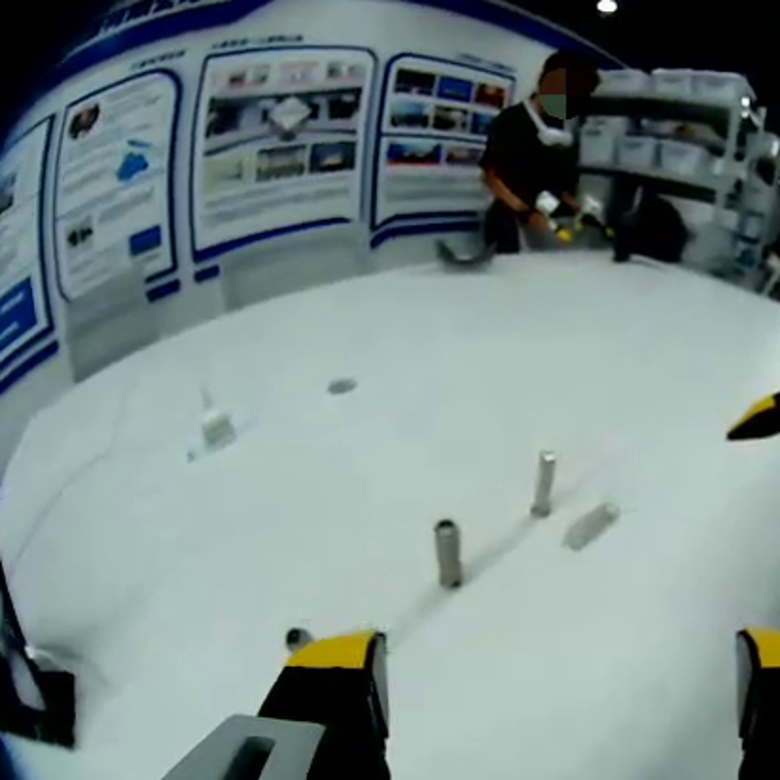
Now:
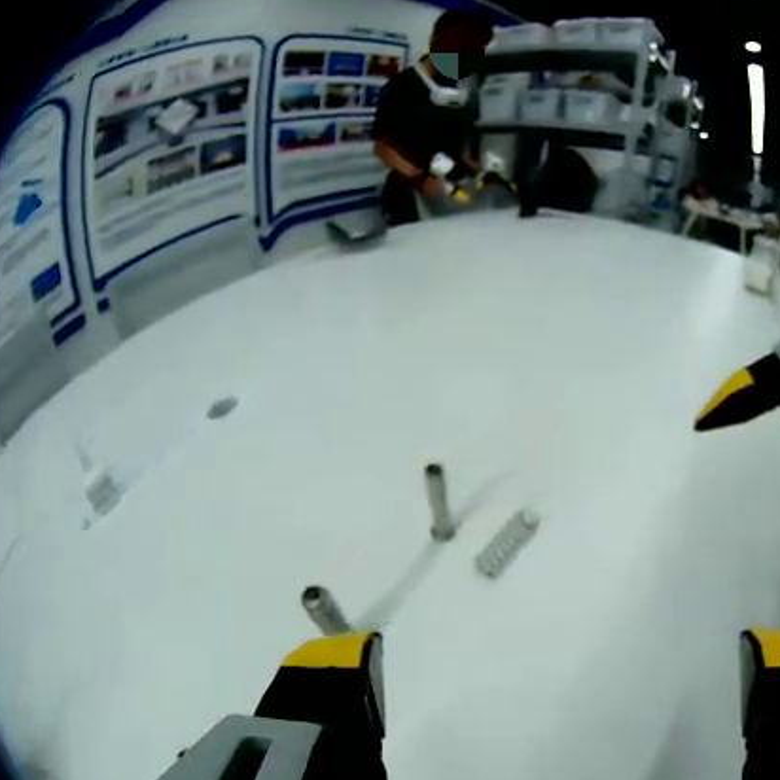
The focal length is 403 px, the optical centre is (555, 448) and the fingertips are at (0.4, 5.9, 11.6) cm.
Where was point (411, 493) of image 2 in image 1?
[515, 476]
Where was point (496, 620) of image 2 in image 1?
[577, 591]
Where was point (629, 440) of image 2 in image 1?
[700, 461]
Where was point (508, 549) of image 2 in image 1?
[591, 532]
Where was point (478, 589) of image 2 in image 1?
[564, 561]
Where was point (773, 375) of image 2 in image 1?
out of view
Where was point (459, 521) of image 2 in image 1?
[554, 503]
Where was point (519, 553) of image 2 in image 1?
[600, 537]
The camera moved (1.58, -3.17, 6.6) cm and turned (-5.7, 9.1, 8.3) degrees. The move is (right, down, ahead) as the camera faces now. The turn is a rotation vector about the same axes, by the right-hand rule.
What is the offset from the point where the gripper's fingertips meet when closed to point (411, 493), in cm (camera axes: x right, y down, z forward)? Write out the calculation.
In image 1: (515, 476)
Lens distortion: small
Without the rotation = (515, 476) rotated by (5.7, -9.1, -8.3) degrees = (451, 446)
Disparity in y = 446 - 493 = -47 px
Pixels from centre = 446 - 448 = -2 px
Depth = (focal length * move down - pixels from centre * move ahead) / disparity = (403 * (-3.17) - (-2) * 6.6) / (-47) = (-1277.51 - (-13.2)) / (-47) = -1264.31 / (-47) = 26.9 cm
Right of the camera: about -10.1 cm
Down from the camera: about 3.1 cm
From the fingertips = (right, down, depth) - fingertips = (-10.1, 3.1, 26.9) - (0.4, 5.9, 11.6) = (-10.5, -2.8, 15.3) cm
Would closing now pinch that exact spot? no
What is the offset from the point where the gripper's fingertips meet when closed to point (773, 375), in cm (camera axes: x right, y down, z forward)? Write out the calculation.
In image 1: out of view, so can't triangulate
Depth: about 21.0 cm
Right of the camera: about 12.9 cm
Down from the camera: about -4.3 cm
From the fingertips = (right, down, depth) - fingertips = (12.9, -4.3, 21.0) - (0.4, 5.9, 11.6) = (12.5, -10.2, 9.4) cm
Would closing now pinch that exact spot? no
